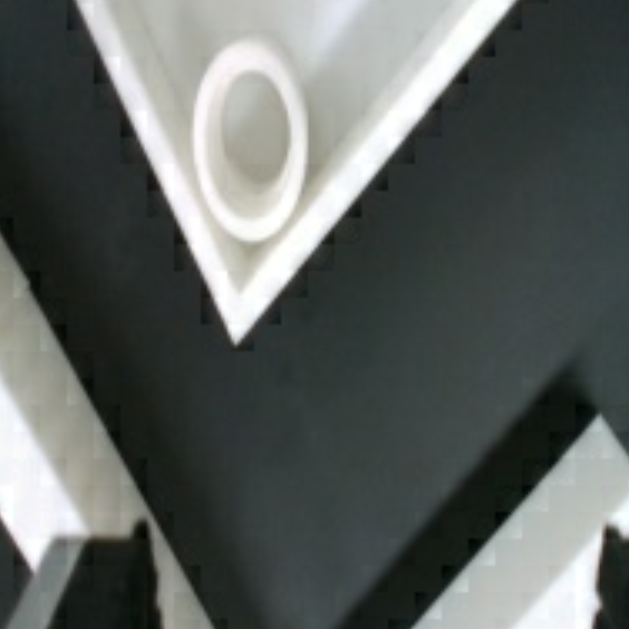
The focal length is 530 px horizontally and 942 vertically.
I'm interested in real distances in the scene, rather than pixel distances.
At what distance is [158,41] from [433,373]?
116mm

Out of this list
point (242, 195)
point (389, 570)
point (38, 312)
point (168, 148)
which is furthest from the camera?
point (389, 570)

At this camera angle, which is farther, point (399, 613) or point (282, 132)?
point (399, 613)

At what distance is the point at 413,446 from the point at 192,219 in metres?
0.098

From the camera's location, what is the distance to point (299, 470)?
203 mm

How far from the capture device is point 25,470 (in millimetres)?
174

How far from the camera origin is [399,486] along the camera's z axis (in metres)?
0.204

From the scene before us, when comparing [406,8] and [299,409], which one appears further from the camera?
[299,409]

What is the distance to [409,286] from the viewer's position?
19.0 cm

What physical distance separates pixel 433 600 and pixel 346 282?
8.3cm

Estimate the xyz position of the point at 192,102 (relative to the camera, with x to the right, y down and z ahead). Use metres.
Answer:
(-0.041, -0.040, 0.178)

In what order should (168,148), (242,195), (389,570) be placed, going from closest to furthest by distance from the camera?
(168,148) < (242,195) < (389,570)

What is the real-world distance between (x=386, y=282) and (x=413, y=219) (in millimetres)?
16

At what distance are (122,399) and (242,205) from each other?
0.231 ft

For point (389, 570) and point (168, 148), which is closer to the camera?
point (168, 148)

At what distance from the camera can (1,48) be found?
177 millimetres

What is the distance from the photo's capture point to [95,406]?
0.198 meters

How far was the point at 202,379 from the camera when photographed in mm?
196

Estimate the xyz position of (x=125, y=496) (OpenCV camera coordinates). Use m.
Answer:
(-0.066, 0.036, 0.191)

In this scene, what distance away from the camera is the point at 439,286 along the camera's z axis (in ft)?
0.622

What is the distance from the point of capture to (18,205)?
186 mm

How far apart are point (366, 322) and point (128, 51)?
0.093 m

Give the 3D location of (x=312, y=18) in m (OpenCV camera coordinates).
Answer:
(-0.001, -0.055, 0.173)
